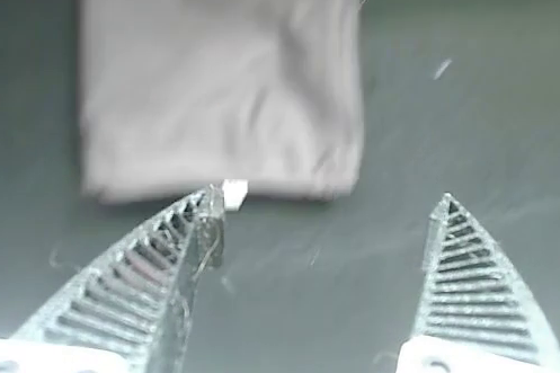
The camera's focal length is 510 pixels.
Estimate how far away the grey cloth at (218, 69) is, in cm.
31.6
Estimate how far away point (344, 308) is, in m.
0.314
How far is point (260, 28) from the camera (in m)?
0.313
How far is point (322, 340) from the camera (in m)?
0.309
